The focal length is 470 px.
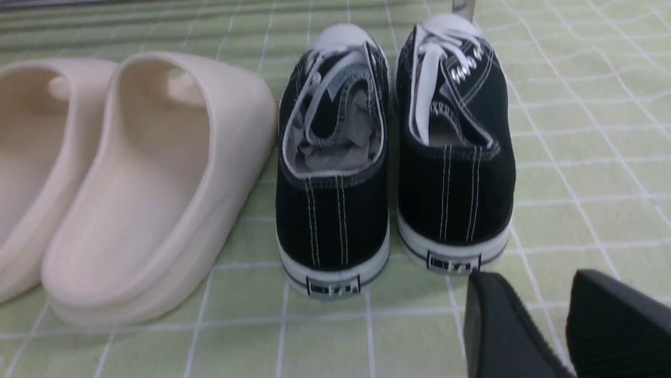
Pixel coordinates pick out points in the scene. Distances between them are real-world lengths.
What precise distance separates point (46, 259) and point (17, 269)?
3.1 centimetres

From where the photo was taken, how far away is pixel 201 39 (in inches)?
22.95

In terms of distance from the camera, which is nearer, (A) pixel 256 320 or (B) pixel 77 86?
(A) pixel 256 320

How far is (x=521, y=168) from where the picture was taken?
36.2 centimetres

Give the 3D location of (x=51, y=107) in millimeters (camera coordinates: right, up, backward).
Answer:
(-252, 77, -408)

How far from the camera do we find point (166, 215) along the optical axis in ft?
1.045

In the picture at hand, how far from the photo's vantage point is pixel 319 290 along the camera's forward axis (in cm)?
27.5

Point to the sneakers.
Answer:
(332, 157)

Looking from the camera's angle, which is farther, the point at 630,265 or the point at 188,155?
the point at 188,155

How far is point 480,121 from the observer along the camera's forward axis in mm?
259

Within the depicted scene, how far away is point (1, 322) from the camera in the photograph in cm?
29.1

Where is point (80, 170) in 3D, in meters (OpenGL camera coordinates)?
(-0.186, 0.019, -0.337)

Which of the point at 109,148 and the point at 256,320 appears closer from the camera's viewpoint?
the point at 256,320

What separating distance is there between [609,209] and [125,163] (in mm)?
338

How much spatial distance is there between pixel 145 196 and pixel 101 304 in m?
0.092

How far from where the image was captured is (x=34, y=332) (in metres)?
0.283

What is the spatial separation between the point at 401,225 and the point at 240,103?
0.520ft

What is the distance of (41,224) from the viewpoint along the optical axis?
0.992 feet
